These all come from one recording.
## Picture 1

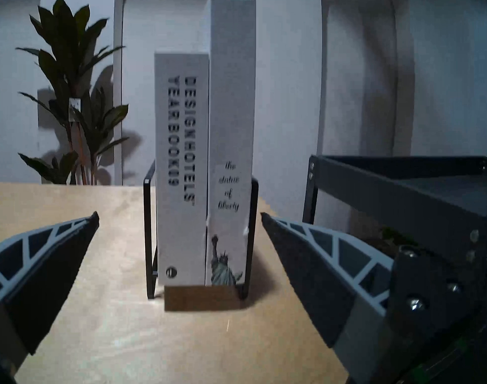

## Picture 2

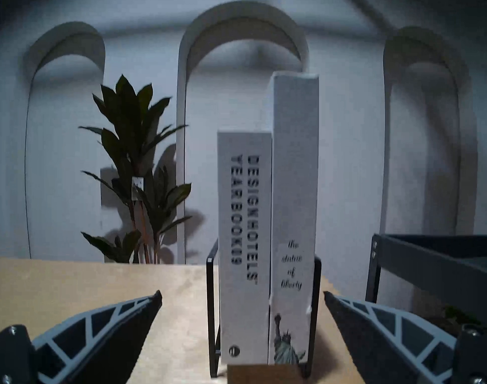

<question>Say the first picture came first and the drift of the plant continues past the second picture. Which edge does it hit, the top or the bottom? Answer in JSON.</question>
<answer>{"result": "the bottom"}</answer>
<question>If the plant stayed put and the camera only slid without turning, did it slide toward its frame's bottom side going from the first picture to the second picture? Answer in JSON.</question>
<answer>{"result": "no"}</answer>
